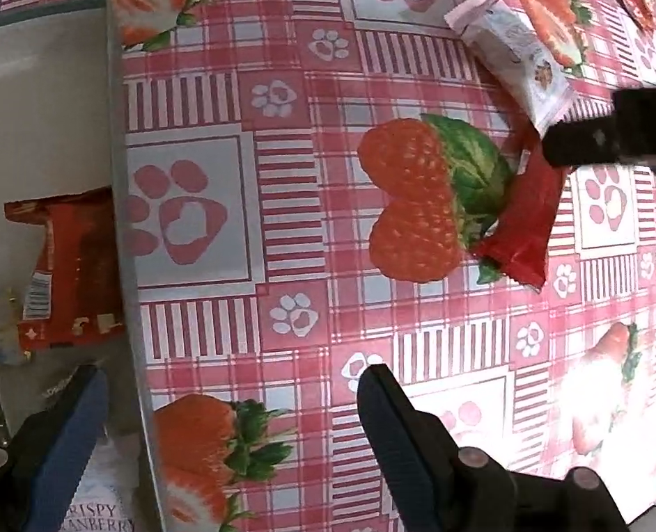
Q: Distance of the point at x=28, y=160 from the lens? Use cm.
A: 14.9
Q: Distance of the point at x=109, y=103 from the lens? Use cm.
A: 14.6
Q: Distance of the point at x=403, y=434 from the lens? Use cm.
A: 8.5
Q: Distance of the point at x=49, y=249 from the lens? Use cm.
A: 12.6
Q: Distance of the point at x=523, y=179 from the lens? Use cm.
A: 20.1
